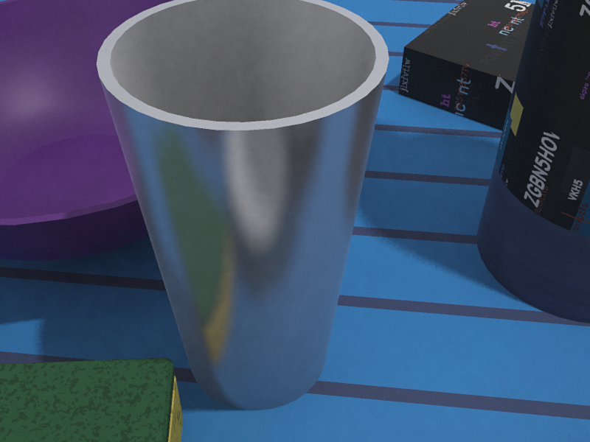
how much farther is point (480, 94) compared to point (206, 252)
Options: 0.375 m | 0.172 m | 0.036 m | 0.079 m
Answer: 0.172 m
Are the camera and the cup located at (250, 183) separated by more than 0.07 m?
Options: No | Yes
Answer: Yes
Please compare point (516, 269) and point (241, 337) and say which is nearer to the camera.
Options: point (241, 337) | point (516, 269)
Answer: point (241, 337)
